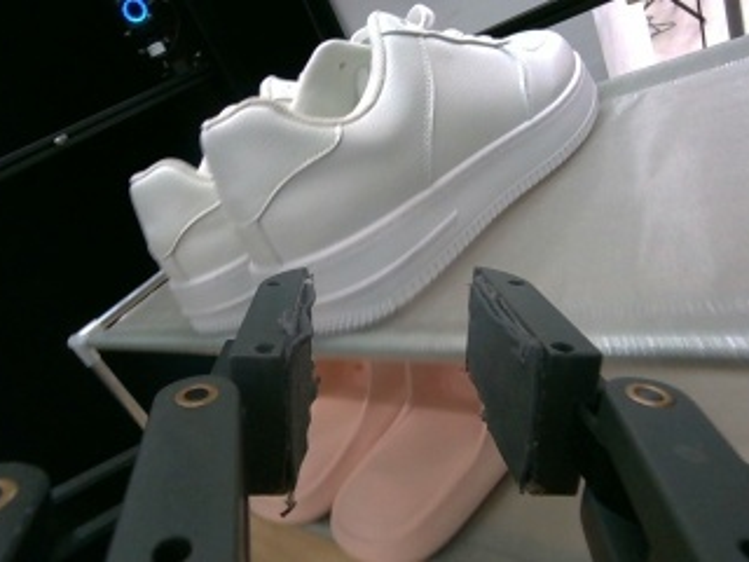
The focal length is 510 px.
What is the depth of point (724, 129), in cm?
22.4
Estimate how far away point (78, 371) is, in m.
1.144
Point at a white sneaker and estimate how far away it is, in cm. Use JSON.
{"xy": [370, 172], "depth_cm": 20.7}
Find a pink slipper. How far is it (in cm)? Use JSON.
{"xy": [415, 488], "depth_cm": 32.6}
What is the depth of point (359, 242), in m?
0.208
